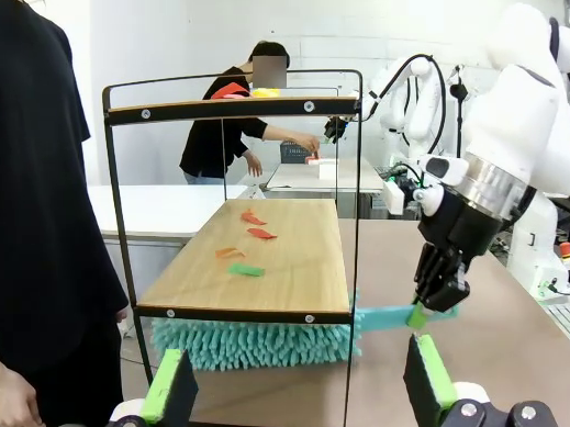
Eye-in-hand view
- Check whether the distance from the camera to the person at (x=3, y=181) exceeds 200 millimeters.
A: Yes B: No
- A
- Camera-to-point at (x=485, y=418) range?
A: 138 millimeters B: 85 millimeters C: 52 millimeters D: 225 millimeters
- B
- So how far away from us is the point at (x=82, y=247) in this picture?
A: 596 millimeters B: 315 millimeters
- A
